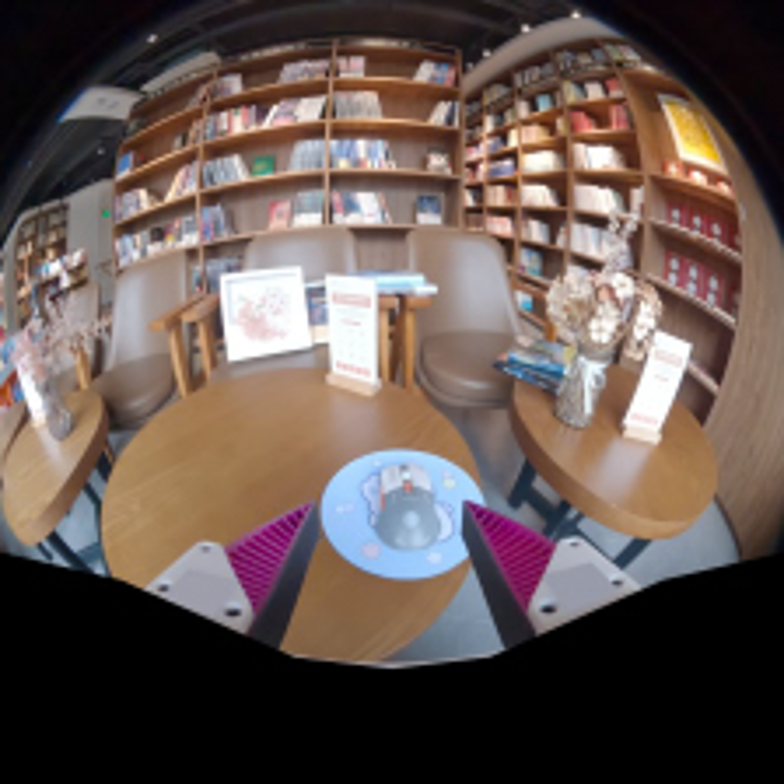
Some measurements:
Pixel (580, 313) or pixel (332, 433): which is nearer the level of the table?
pixel (332, 433)
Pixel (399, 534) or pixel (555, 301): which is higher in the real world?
pixel (555, 301)
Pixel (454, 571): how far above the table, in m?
0.000
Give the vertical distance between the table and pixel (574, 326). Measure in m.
0.189
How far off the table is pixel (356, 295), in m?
0.183
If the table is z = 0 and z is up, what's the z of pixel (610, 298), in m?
0.251
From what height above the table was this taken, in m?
0.306
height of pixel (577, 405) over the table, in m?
0.045
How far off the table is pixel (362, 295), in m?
0.184
